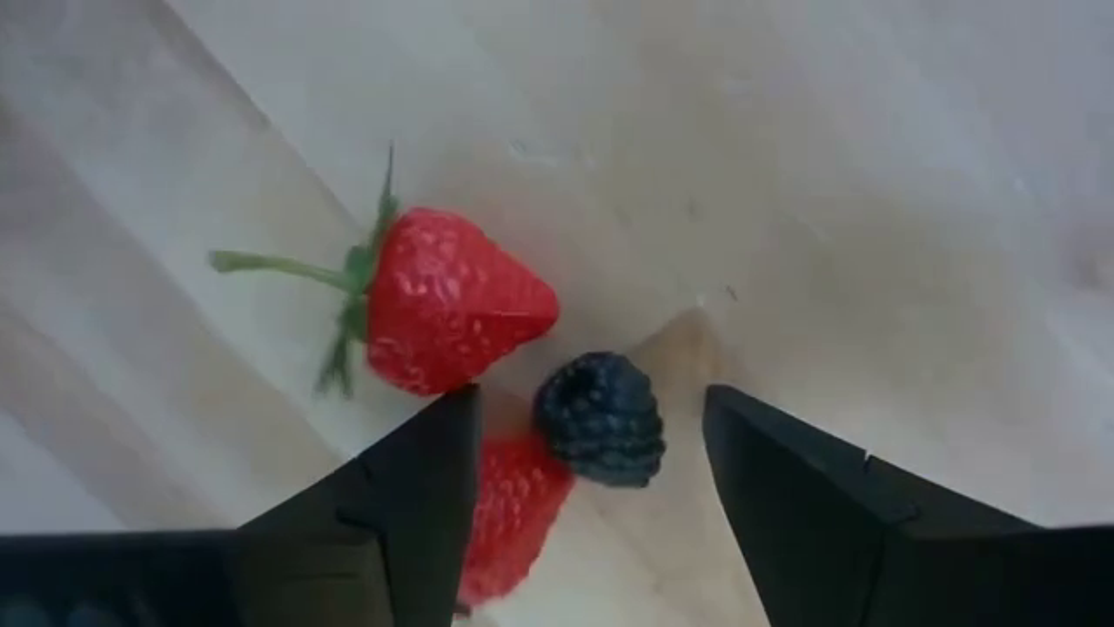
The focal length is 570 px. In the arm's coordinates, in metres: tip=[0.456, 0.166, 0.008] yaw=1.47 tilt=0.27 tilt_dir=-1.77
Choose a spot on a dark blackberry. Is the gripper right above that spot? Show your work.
Dark blackberry: pixel (599, 418)
Going straight down, the gripper lands at: (609, 411)
Gap right in the image ~ -0.001 m
Gap up in the image ~ 0.001 m
Image right, in the arm's axes = (cos(yaw), sin(yaw)) = (cos(1.47), sin(1.47)) = (0.101, 0.995)
Image up, in the arm's axes = (-sin(yaw), cos(yaw)) = (-0.995, 0.101)
Move = gap right * image right + gap up * image up = -0.001 * (0.101, 0.995) + 0.001 * (-0.995, 0.101) = (-0.001, -0.001) m
Goal = tip + move = (0.456, 0.166) + (-0.001, -0.001) = (0.455, 0.165) m
Distance to move = sqrt((-0.001)**2 + (-0.001)**2) = 0.001 m
Lined up (within 0.02 m)? 0.001 < 0.02, so yes
